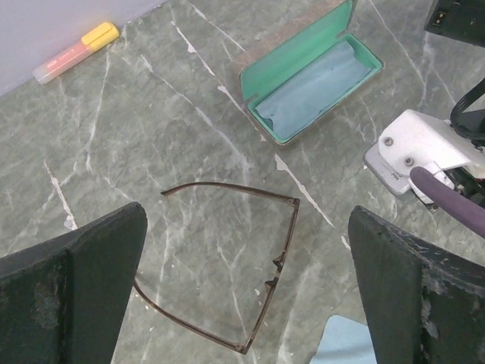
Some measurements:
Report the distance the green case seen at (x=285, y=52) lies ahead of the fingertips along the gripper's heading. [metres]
0.259 m
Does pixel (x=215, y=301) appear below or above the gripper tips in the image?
Below
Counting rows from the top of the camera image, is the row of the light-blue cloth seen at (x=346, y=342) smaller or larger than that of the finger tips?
Larger
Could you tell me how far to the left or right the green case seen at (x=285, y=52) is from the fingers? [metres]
0.032 m right
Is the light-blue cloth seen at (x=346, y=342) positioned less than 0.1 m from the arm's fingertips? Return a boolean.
False
